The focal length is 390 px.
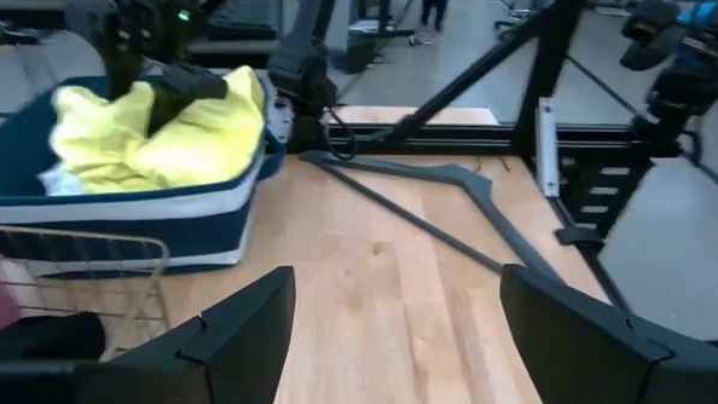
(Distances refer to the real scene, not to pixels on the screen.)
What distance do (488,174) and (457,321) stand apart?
287 mm

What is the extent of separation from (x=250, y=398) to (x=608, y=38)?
5103 mm

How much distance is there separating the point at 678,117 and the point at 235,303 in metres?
0.783

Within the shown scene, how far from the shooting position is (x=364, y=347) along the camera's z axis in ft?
1.247

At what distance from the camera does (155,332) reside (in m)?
0.384

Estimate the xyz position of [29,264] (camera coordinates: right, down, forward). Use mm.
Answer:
(-342, 65, 402)

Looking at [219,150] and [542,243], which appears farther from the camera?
[542,243]

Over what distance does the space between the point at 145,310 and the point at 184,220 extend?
114mm

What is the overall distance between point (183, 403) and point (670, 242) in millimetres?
2221

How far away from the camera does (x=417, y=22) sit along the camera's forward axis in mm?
3769

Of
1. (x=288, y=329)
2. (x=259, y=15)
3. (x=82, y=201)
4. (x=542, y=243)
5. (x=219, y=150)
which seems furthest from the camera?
(x=259, y=15)

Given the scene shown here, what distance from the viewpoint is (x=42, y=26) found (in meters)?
0.862

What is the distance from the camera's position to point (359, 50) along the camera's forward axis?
330.7cm

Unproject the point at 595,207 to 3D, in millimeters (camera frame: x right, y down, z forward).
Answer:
(436, 10, 716)

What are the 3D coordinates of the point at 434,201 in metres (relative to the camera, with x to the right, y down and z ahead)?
(0.108, -0.001, 0.561)

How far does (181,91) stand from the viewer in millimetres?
385

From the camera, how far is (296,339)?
38.5cm

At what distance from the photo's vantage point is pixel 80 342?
12.07 inches

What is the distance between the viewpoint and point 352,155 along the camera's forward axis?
63.3cm

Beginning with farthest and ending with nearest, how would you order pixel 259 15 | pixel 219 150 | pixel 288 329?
pixel 259 15 > pixel 219 150 > pixel 288 329

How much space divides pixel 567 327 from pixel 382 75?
322.1cm

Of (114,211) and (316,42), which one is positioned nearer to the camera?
(114,211)

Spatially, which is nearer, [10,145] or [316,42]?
[10,145]
